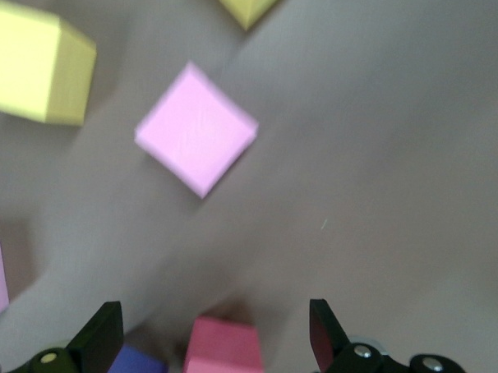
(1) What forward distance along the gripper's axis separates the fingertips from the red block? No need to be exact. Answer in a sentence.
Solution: The gripper's remaining advance to be level with the red block is 4in.
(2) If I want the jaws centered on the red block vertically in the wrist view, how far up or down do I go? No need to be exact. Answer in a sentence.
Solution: In the wrist view, the vertical jog that puts the tool tip in line with the red block is 3in down.
